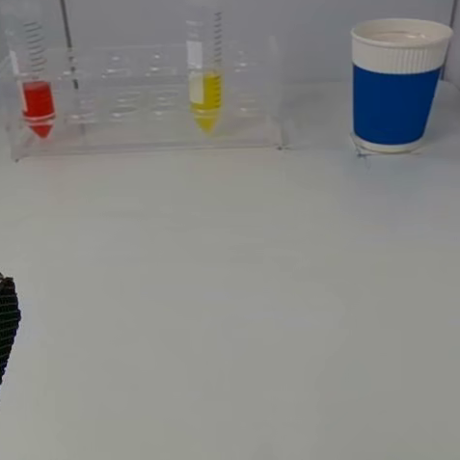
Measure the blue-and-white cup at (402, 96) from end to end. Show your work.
Actual size ≈ 11.0 cm
Edge pixels: (402, 18), (402, 151)
Size in the image = 151 − 18 = 133 px
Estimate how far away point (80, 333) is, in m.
0.351
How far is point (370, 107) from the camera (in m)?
0.505
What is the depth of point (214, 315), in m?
0.359
